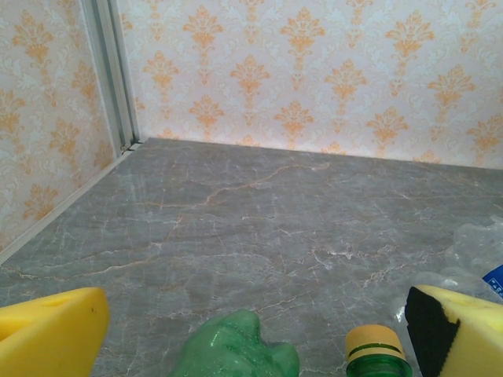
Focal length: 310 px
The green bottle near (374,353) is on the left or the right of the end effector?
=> right
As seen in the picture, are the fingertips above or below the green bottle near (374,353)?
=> above
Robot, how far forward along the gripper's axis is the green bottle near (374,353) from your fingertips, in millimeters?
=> 40
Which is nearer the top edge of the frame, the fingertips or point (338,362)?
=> the fingertips
